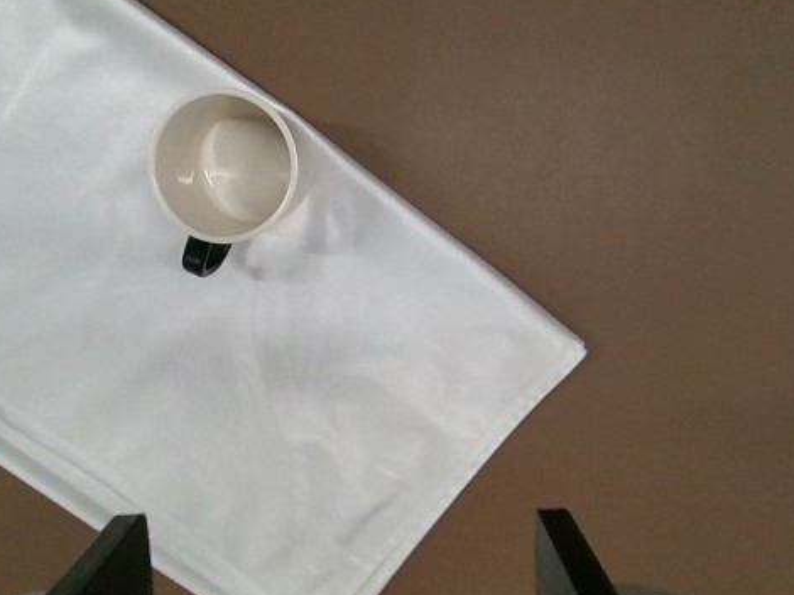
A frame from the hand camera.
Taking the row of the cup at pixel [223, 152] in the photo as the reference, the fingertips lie below it.
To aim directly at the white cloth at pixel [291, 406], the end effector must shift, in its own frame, down.
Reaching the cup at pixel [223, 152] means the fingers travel 10.6 centimeters to the left, 11.7 centimeters up and 33.2 centimeters forward.
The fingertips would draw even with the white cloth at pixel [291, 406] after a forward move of 33.4 centimeters.
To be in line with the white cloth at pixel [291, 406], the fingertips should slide 6.0 centimeters to the left.
